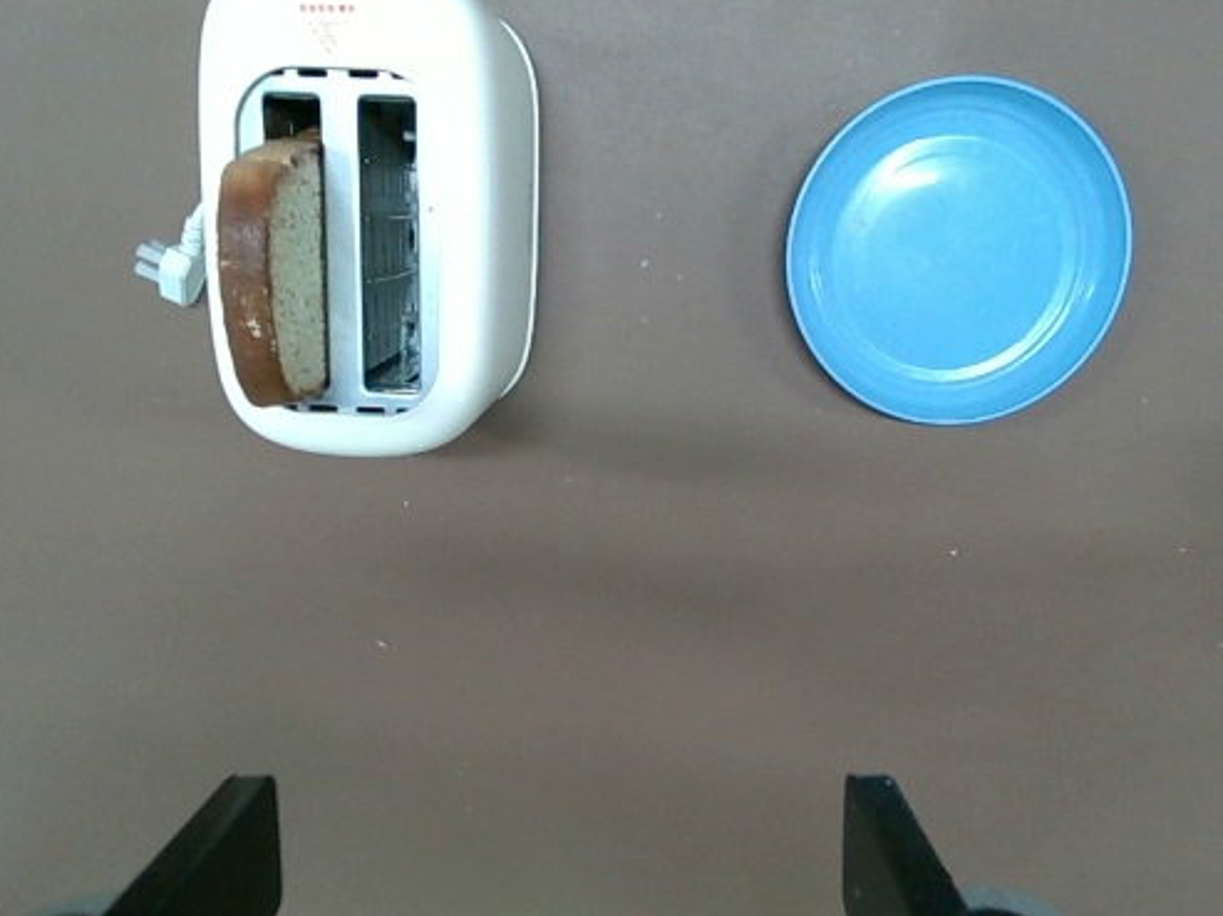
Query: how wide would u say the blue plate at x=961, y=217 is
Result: 19.7 cm
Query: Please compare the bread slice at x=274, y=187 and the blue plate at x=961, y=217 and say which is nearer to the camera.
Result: the bread slice
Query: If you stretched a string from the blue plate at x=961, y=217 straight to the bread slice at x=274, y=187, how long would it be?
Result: 38.7 cm
